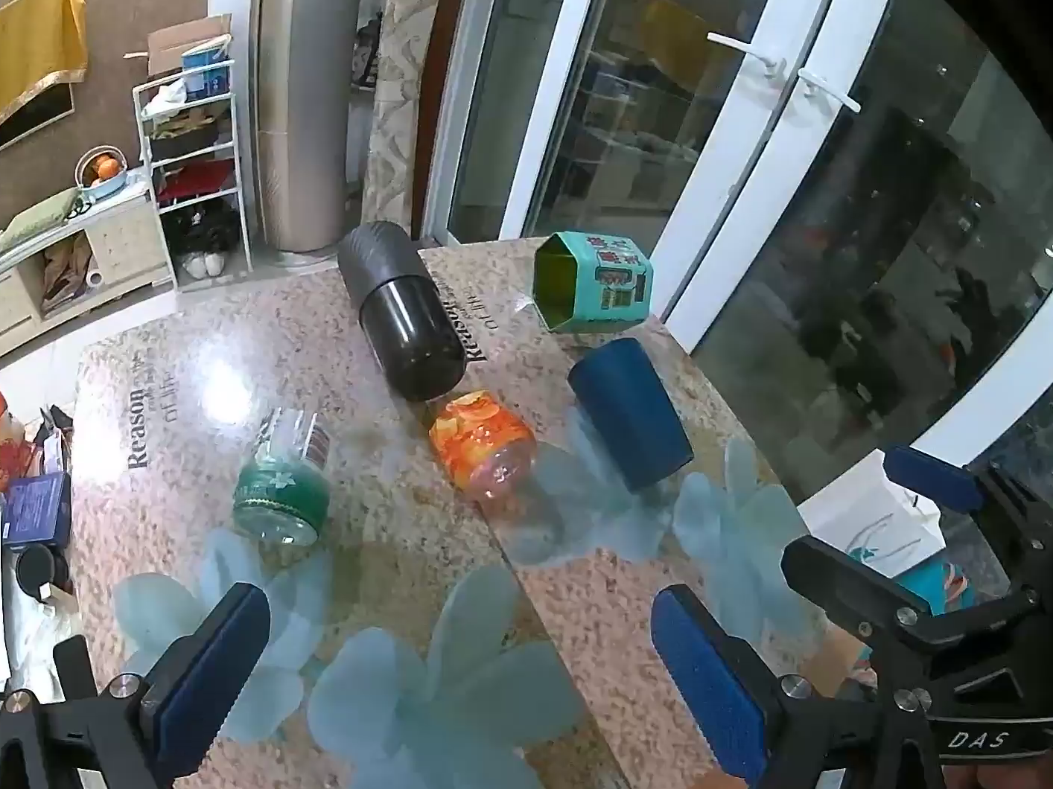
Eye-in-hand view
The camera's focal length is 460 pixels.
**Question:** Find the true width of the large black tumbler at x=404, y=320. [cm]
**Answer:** roughly 6.9 cm

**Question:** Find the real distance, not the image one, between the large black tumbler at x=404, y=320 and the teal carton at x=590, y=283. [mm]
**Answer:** roughly 178 mm

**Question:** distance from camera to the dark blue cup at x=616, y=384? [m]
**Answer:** roughly 0.359 m

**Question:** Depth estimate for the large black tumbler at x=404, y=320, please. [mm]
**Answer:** roughly 343 mm

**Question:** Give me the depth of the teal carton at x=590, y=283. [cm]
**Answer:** roughly 39.1 cm

